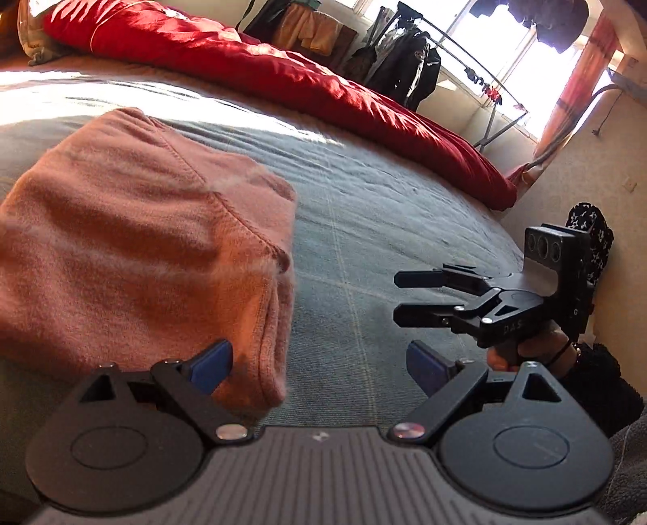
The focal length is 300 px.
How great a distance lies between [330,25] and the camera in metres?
1.344

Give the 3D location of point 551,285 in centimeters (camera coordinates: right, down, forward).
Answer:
(18.8, 1.1, 19.5)

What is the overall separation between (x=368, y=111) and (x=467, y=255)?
1.578ft

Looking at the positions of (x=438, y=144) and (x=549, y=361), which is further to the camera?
(x=438, y=144)

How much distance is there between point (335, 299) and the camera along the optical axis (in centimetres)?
27.6

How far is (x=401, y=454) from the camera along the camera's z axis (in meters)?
0.052

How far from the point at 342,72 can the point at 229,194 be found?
205.6 cm

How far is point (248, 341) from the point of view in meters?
0.142

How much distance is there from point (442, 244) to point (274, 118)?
1.387 feet

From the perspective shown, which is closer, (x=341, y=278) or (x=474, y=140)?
(x=341, y=278)

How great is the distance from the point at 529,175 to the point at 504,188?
1.210 metres

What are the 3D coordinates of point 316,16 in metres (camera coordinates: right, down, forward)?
(-0.032, -1.500, 1.293)

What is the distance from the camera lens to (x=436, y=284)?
0.303 m

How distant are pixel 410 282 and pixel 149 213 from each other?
0.252 m

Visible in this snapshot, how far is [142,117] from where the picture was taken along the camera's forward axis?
0.271 metres

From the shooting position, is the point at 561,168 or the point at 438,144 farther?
the point at 561,168

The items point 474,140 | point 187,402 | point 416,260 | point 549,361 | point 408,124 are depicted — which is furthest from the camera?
point 474,140

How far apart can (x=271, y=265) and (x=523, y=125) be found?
284.7 cm

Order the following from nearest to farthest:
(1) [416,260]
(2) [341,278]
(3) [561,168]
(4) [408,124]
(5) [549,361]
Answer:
(5) [549,361]
(2) [341,278]
(1) [416,260]
(4) [408,124]
(3) [561,168]

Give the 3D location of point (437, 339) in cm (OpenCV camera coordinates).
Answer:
(12.7, 7.3, 31.1)

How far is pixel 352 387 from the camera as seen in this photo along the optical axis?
0.721 feet

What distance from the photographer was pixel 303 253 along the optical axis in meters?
0.303

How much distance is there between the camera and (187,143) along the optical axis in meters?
0.284
